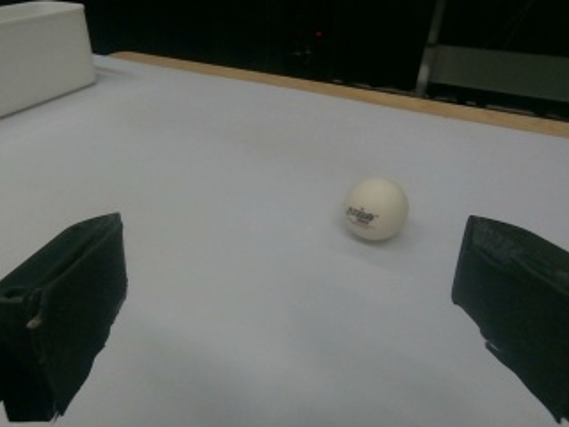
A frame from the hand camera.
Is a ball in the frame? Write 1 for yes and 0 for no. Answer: 1
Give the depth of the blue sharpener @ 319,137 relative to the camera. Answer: I don't see the blue sharpener anywhere in the frame.
